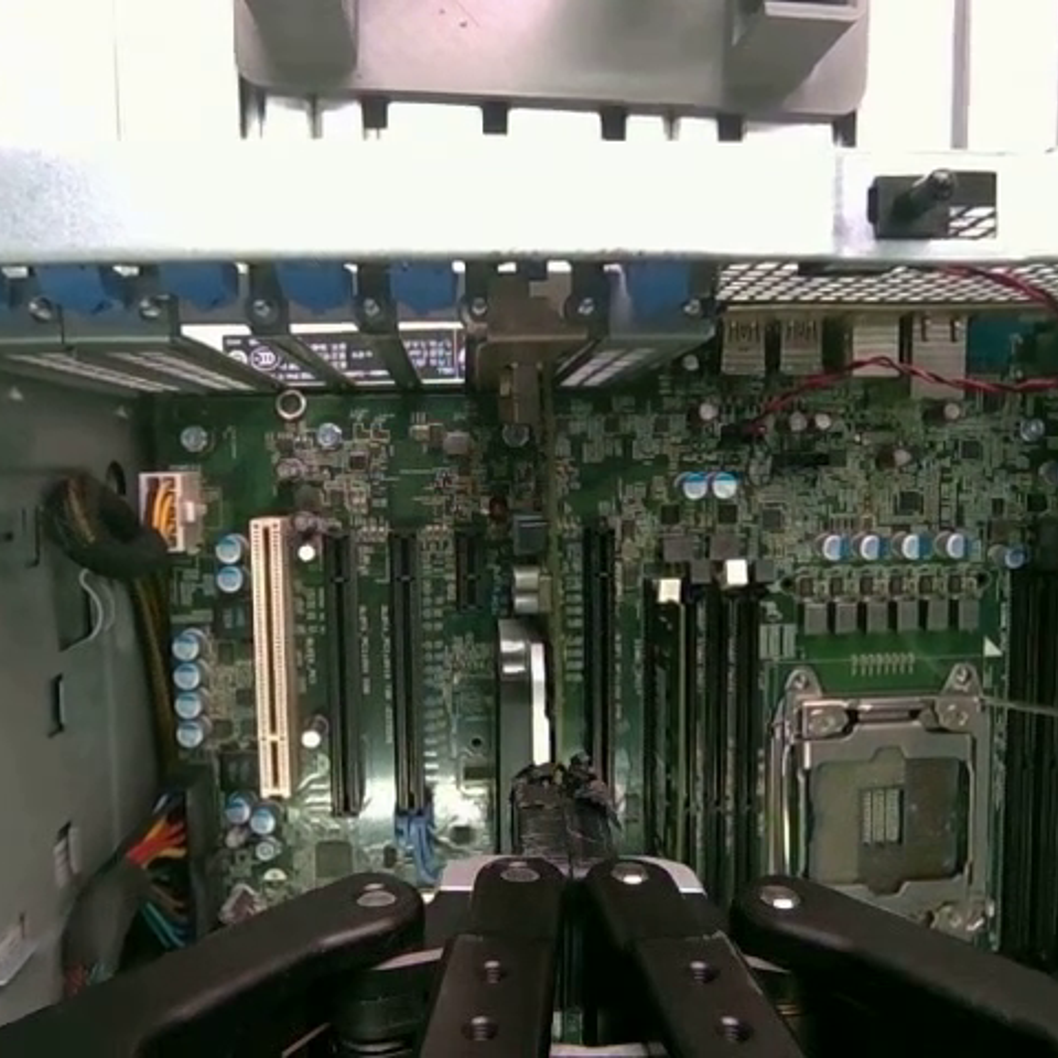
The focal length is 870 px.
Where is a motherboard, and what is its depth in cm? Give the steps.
Position in the image: (706, 589)
Edge pixels: (173, 627), (1010, 627)
Span in pixels = 1010 − 173 = 837 px
True span ≈ 27.4 cm
Distance = focal length × true span / span in pixels = 870 × 27.4 / 837 = 28.5 cm
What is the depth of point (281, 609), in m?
0.263
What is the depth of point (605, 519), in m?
0.278
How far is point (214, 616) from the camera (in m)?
0.271
